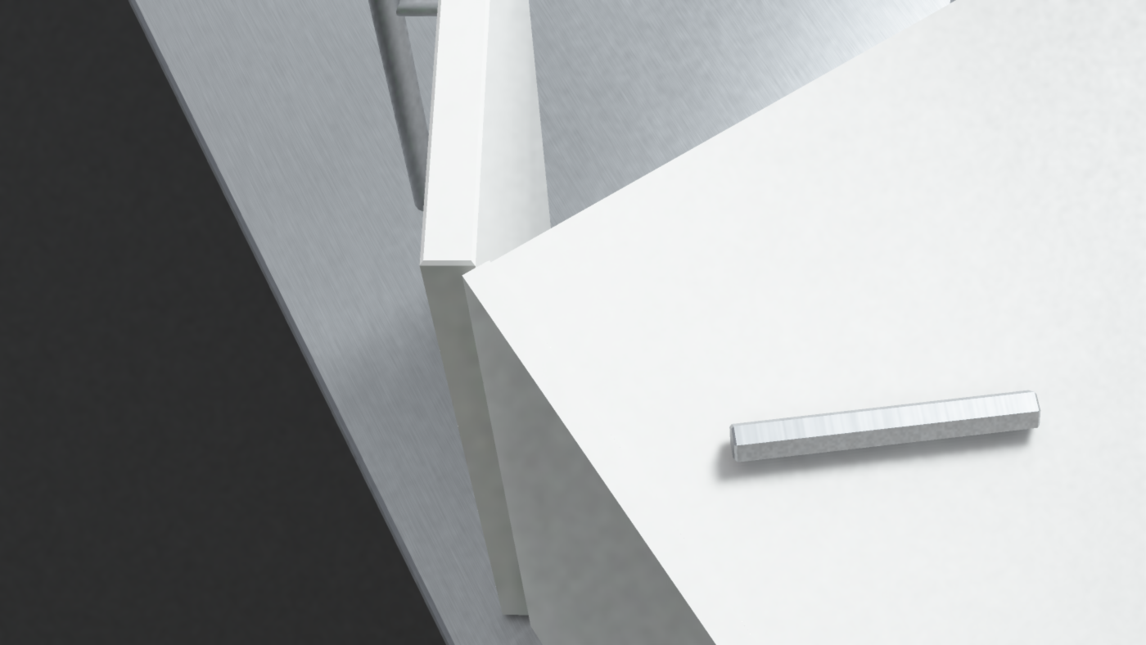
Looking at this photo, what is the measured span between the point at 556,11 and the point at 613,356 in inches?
17.03

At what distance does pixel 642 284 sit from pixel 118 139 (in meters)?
1.20

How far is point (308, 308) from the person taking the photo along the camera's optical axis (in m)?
0.77

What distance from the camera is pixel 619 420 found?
427 mm

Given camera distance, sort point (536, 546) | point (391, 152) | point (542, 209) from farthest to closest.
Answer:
point (391, 152)
point (542, 209)
point (536, 546)

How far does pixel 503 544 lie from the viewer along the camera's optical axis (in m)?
0.63

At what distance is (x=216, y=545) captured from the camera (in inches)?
54.68

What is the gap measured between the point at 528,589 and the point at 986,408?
0.897 ft

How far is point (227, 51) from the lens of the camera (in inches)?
32.90

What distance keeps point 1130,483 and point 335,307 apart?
428mm

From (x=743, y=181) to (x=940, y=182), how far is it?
0.05 m

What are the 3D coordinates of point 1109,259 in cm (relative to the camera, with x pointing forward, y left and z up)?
(44.2, -13.2, 1.6)

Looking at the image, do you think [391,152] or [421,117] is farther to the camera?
[391,152]

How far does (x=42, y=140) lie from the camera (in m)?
1.56

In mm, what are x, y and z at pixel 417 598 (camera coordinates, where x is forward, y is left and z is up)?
(1363, 118, -210)

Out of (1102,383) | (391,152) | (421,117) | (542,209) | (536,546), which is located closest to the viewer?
(1102,383)

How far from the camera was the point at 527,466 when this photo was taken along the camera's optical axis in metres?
0.51

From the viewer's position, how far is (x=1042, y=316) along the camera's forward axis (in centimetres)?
43.5

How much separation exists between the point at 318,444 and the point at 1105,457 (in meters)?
1.06

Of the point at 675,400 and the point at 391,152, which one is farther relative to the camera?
the point at 391,152

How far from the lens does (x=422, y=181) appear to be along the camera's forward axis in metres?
0.68

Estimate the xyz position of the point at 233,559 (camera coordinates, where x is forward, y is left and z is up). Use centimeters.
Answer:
(138.3, 26.1, -18.2)

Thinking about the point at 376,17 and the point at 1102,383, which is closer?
the point at 1102,383
